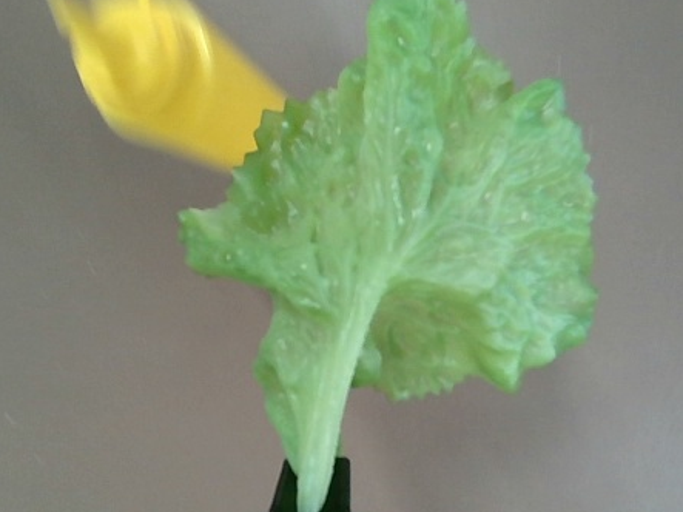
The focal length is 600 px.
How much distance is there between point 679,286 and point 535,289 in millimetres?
187

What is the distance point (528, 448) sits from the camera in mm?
304

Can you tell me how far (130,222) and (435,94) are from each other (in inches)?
10.39

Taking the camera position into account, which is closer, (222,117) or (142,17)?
(142,17)

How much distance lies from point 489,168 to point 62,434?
0.333 meters

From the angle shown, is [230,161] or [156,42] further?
[230,161]

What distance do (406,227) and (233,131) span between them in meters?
0.133

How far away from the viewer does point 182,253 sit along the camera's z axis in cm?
35.5

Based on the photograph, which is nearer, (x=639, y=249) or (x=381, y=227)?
(x=381, y=227)

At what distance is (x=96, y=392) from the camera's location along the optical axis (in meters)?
0.359

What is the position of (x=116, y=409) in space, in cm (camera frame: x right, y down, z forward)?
(-13.4, 9.2, 35.6)

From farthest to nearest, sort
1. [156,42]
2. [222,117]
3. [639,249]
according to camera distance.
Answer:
[639,249] → [222,117] → [156,42]

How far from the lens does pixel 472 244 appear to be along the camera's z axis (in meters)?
0.131

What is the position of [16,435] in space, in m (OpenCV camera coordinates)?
(-0.203, 0.112, 0.371)

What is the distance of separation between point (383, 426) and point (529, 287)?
0.198 meters

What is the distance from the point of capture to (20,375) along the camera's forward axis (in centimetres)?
37.1

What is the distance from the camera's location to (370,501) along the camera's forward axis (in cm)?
32.0

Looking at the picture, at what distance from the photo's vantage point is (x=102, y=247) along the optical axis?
36.2 centimetres

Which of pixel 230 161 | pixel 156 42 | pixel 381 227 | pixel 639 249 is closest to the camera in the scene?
pixel 381 227

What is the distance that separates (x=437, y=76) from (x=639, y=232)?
20.3cm

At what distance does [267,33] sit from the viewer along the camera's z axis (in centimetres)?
34.3

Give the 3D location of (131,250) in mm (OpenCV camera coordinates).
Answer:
(-124, -3, 357)

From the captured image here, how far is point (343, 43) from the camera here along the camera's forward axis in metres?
0.333
